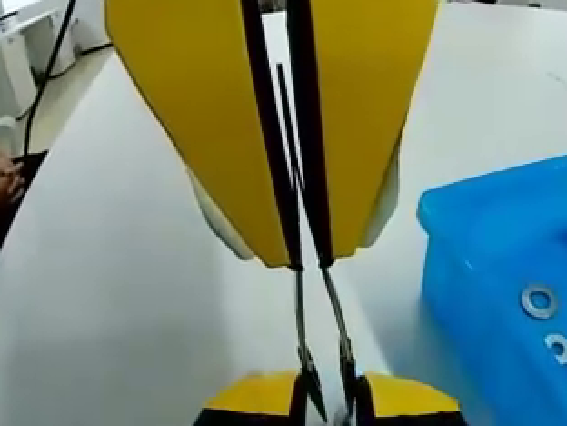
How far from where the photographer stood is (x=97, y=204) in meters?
0.253

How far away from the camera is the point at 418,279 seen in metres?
0.174

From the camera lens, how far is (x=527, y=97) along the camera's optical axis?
31.5 cm

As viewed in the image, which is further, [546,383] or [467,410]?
[467,410]

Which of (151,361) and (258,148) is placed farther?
(151,361)

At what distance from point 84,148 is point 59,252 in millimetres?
144

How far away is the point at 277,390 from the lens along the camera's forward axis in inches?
3.65

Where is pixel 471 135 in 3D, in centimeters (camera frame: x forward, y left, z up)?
(26.7, -14.4, 6.0)

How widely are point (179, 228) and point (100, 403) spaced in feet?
0.368

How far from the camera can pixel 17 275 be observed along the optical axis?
0.205m

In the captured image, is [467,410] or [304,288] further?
[304,288]

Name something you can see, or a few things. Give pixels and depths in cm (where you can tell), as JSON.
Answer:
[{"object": "tweezers", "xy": [298, 326]}, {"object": "table", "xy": [117, 359], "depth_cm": 15.8}]

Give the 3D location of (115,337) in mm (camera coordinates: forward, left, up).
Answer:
(167, 82, -59)

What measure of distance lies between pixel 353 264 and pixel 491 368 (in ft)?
0.291

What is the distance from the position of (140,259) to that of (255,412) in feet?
0.476

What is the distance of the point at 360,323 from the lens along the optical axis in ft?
0.526

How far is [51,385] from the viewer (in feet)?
0.480

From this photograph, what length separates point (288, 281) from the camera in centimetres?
18.4
